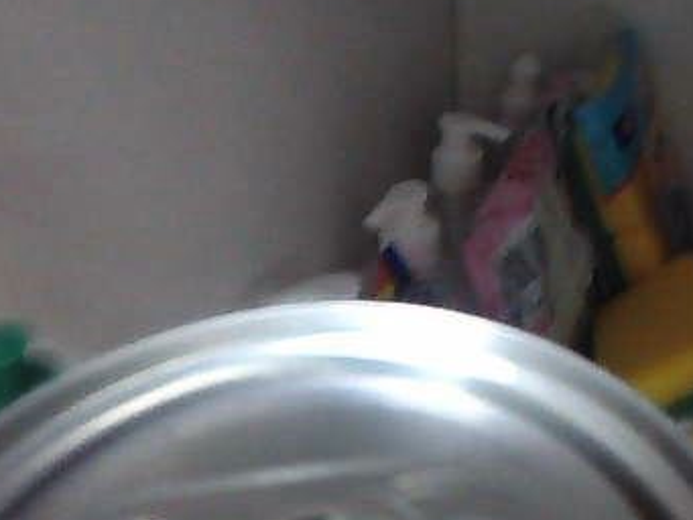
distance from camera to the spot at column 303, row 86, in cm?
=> 43.7
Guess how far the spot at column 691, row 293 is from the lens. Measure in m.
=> 0.485
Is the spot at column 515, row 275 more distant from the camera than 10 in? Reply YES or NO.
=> YES
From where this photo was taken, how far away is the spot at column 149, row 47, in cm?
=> 33.5
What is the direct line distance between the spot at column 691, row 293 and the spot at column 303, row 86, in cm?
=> 23.4
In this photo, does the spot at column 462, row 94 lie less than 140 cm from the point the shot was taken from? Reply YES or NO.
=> YES
